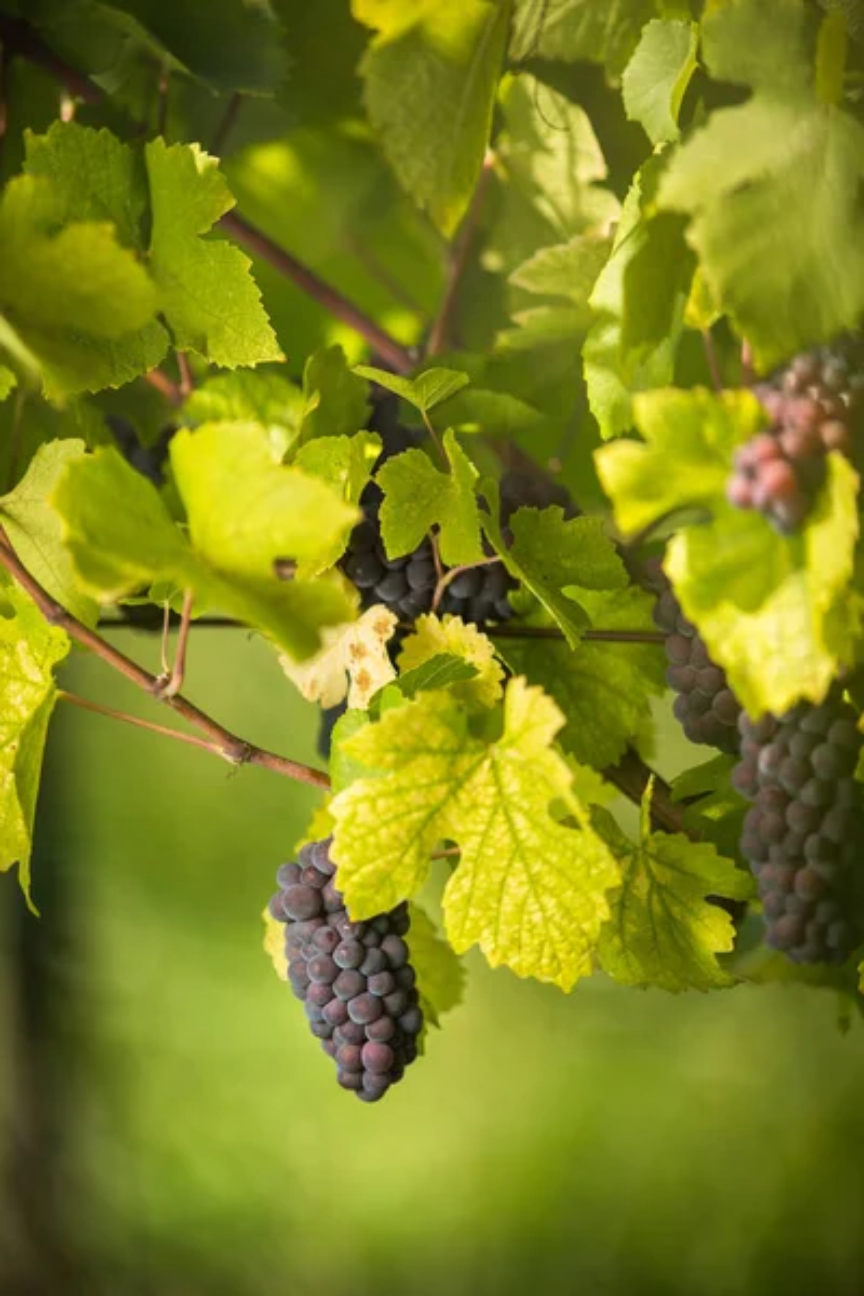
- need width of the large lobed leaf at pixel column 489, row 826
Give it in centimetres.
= 12.5
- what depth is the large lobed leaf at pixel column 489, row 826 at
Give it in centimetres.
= 71.5
